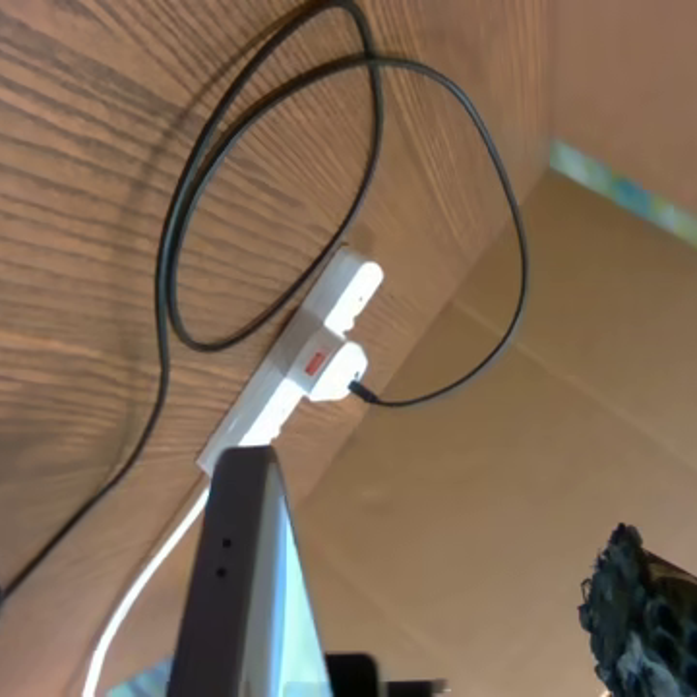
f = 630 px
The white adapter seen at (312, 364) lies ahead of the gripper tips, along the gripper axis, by 32 cm.
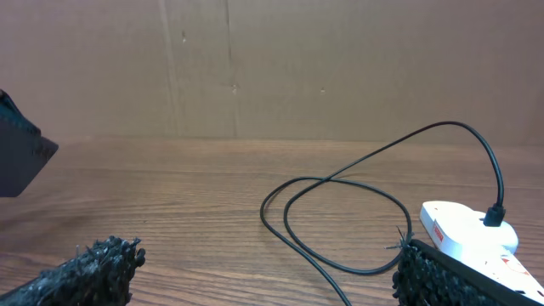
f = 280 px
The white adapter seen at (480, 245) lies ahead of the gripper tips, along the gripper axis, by 13 cm.
